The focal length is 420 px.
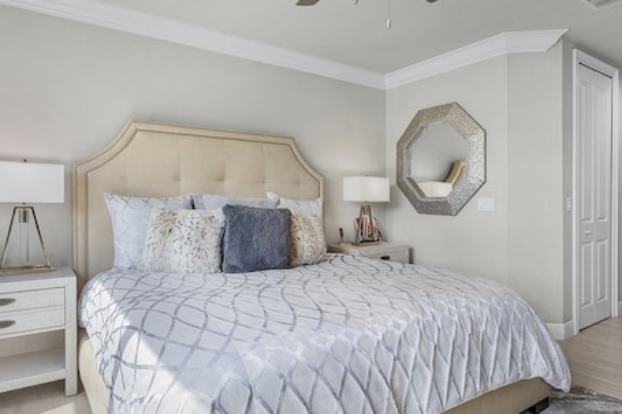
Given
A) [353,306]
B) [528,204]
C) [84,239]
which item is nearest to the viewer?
[353,306]

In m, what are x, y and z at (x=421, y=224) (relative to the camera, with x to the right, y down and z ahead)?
(1.16, 0.18, 4.34)

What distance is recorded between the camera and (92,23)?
311cm

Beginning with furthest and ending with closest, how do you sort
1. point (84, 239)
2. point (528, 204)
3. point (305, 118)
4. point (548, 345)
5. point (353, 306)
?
1. point (305, 118)
2. point (528, 204)
3. point (84, 239)
4. point (548, 345)
5. point (353, 306)

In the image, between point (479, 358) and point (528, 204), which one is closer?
point (479, 358)

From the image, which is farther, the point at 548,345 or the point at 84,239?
the point at 84,239

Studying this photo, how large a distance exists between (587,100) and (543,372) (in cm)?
283

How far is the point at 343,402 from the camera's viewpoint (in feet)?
4.51

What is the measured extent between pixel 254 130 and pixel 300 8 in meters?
1.16

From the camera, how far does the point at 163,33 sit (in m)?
3.35

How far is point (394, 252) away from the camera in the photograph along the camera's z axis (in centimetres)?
408

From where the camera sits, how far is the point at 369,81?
4565mm

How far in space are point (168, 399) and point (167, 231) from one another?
1591 millimetres

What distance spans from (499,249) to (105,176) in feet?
10.5

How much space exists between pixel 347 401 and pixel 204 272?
143 cm

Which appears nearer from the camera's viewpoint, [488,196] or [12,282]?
[12,282]

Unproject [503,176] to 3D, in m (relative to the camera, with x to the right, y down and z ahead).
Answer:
(1.68, -0.26, 3.60)

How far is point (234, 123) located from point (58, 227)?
1.56m

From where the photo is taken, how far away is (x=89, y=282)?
276cm

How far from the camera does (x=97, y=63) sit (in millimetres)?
3138

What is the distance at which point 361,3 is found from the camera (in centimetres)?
294

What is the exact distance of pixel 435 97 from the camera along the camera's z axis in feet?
13.7

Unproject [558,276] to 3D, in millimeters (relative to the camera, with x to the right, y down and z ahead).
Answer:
(2071, 582, 3426)
